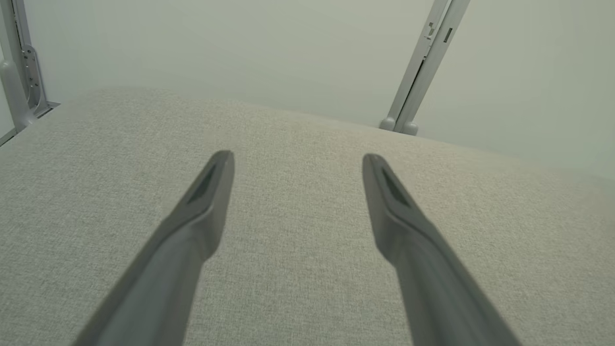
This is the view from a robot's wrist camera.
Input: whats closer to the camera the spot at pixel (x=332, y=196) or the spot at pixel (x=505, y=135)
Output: The spot at pixel (x=332, y=196).
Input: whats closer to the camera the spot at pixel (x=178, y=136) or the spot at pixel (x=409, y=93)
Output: The spot at pixel (x=178, y=136).
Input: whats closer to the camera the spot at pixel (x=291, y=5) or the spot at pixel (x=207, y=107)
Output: The spot at pixel (x=207, y=107).
